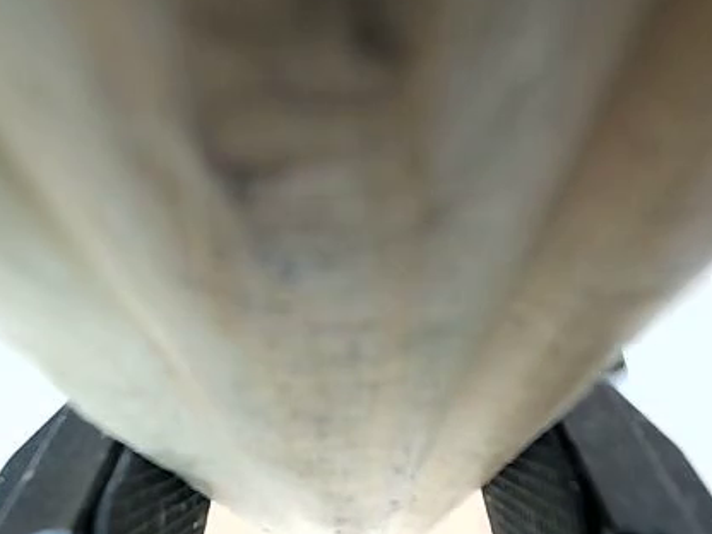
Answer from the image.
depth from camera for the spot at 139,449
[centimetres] The range from the camera to the spot at 139,449 is 6.3 cm.
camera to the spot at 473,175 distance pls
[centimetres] The spot at 473,175 has a depth from the camera of 4.2 cm.
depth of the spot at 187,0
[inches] Seen from the camera, the spot at 187,0 lies at a depth of 1.4 in.
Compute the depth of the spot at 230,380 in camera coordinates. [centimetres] The camera sees the spot at 230,380 at a depth of 5.6 cm.
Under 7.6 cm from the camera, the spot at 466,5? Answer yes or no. Yes.
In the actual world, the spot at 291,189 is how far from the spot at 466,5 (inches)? The distance of the spot at 291,189 from the spot at 466,5 is about 0.7 in.
